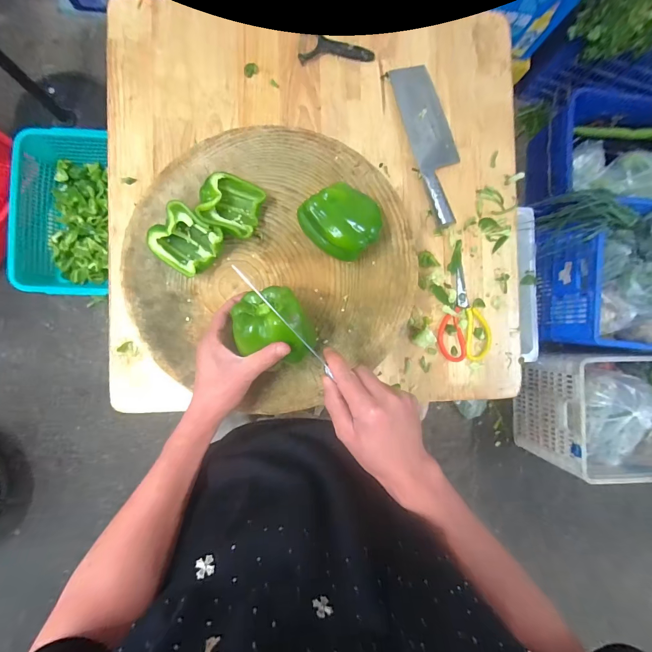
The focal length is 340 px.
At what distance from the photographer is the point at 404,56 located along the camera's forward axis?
2.164 ft

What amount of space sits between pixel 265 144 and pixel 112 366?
46.3cm

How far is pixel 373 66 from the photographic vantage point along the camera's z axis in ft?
2.145

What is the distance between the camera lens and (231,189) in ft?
1.557

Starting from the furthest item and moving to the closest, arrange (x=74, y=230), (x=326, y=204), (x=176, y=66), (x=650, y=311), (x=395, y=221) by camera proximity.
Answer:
(x=650, y=311) > (x=74, y=230) > (x=176, y=66) > (x=395, y=221) > (x=326, y=204)

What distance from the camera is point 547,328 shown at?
4.110 ft

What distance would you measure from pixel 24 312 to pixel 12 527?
2.673 ft

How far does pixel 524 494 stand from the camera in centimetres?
139.8

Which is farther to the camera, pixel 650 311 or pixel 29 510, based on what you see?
pixel 29 510

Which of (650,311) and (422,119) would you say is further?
(650,311)

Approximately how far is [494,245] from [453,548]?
0.550 meters

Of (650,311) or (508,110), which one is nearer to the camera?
(508,110)

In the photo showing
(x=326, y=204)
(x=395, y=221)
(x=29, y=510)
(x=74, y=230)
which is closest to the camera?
(x=326, y=204)

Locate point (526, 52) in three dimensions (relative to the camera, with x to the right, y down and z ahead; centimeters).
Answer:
(68.9, -93.9, 115.2)

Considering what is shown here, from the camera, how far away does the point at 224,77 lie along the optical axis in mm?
636

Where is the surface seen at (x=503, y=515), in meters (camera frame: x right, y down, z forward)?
(0.741, 0.792, 1.406)

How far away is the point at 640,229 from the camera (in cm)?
115.2

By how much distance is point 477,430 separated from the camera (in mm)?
1450

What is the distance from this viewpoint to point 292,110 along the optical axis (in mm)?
641

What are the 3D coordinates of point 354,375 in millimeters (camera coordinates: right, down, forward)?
(30, 52, 355)

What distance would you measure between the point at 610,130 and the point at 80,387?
2.373 m

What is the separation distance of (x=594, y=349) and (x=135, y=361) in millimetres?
1525

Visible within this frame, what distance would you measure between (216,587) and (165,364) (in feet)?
0.976
